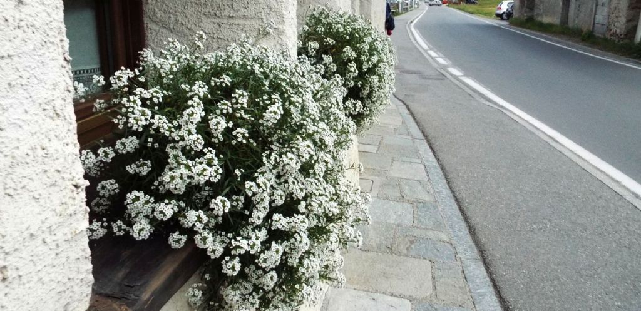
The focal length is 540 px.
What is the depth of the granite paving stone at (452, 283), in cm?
370.7
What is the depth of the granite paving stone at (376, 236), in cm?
439.5
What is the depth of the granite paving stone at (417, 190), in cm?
547.3
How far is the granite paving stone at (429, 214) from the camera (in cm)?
482.4
